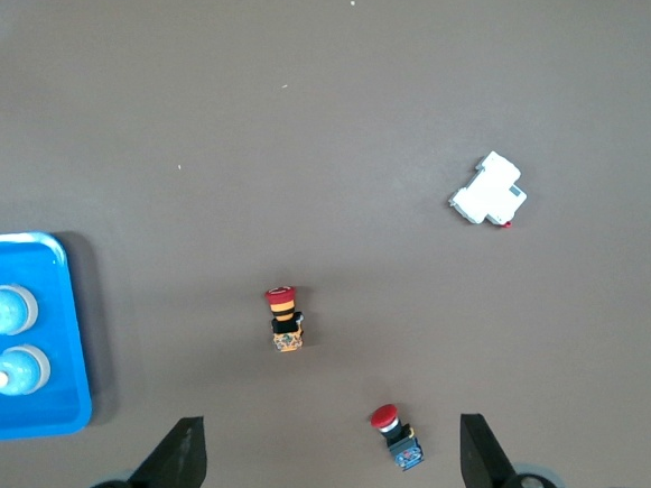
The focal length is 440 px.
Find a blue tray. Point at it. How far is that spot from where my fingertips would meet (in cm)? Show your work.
Where the fingertips would meet: pixel (332, 423), depth ≈ 16.4 cm
Blue tray: pixel (34, 258), depth ≈ 56.3 cm
Ahead = object depth - fingertip depth = 56.3 - 16.4 = 39.9 cm
Right of the fingertips ≈ -41.8 cm
Down from the fingertips ≈ -6.9 cm
Distance = sqrt(ahead^2 + right^2 + down^2) = sqrt(39.9^2 + (-41.8)^2 + (-6.9)^2) = 58.2 cm
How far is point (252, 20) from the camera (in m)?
0.525
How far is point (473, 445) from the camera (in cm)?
12.9
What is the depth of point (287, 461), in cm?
58.6
